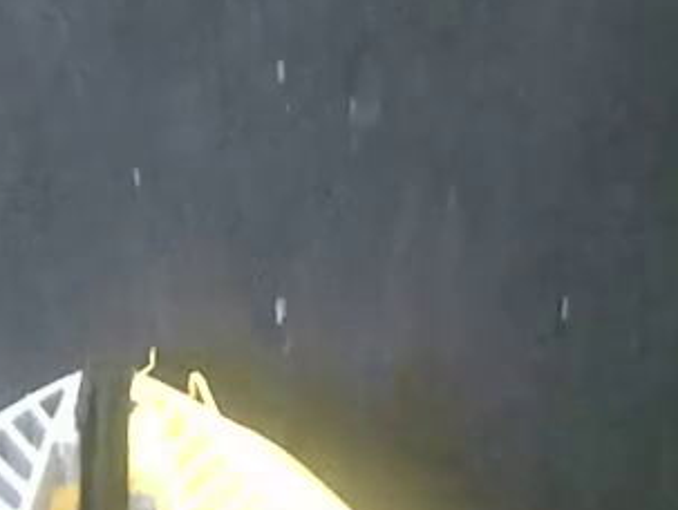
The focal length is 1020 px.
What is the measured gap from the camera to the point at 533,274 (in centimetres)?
14.2

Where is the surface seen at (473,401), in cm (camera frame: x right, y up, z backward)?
(1.8, -2.0, -14.0)

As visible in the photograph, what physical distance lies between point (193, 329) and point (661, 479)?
0.210 feet

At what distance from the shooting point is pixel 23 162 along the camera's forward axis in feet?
0.446

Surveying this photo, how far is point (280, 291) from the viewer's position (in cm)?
13.8

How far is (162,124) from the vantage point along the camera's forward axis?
5.46 inches

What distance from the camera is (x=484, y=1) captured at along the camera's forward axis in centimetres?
14.5

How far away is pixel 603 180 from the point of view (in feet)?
0.473

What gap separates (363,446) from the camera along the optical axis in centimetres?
13.8

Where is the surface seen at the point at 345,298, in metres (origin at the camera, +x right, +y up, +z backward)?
(0.001, -0.006, -0.139)

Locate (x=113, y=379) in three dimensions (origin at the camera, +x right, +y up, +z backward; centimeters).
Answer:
(-3.0, -1.7, -13.5)

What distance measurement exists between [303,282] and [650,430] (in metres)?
0.049

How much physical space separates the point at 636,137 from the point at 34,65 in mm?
83

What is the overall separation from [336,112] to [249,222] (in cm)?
1.9

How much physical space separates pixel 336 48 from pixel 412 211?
2.5cm

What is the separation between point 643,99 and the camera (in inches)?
5.74

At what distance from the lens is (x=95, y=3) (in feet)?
0.456
